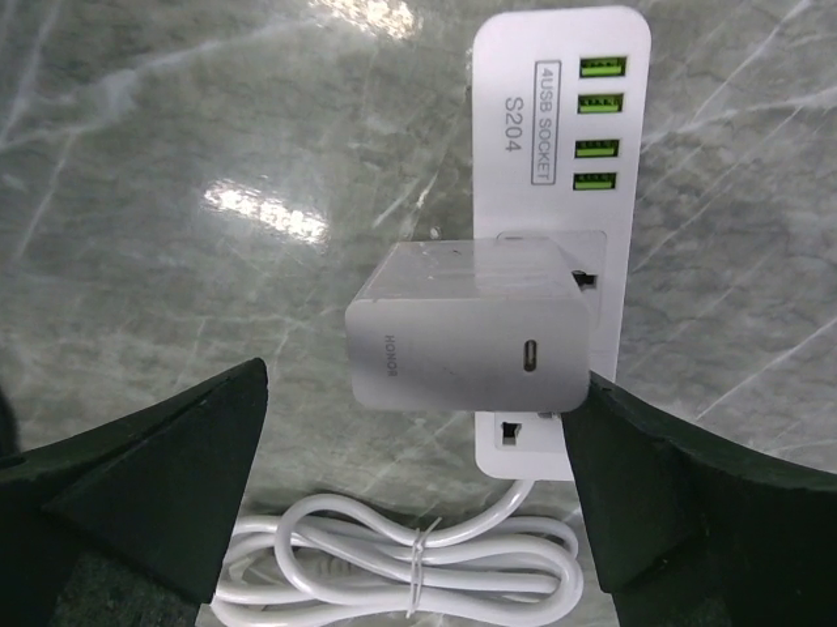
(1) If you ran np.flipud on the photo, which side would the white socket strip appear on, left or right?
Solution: right
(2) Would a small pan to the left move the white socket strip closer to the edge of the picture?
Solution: yes
